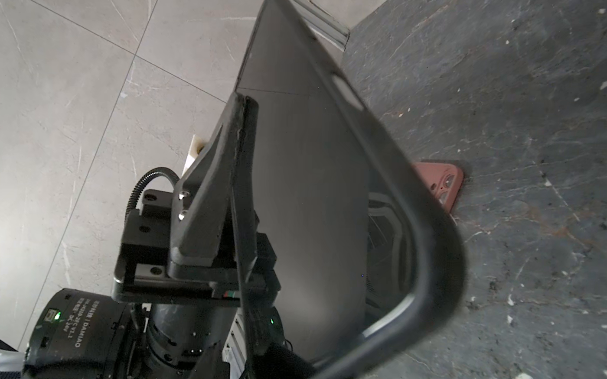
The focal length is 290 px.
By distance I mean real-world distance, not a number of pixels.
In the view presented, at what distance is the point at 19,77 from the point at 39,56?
5.4 cm

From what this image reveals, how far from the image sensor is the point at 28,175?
20.07 inches

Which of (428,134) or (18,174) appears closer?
(428,134)

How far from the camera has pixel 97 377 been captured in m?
0.16

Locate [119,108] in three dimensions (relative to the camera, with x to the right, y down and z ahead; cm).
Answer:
(-39.8, -16.5, 58.0)

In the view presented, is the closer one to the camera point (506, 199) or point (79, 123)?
point (506, 199)

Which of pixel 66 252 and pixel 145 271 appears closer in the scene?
pixel 145 271

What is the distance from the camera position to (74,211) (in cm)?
54.7

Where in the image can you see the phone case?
(436, 258)

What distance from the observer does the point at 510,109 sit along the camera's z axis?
0.32m

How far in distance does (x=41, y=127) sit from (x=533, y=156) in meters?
0.76

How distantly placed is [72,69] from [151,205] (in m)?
0.59

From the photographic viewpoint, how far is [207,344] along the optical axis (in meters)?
0.16

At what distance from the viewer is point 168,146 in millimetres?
627

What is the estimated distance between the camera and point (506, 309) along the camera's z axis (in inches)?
10.02

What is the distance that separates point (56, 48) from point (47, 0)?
88 mm

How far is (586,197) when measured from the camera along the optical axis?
9.54 inches

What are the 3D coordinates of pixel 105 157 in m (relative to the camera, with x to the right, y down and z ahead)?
(-0.425, -0.065, 0.570)
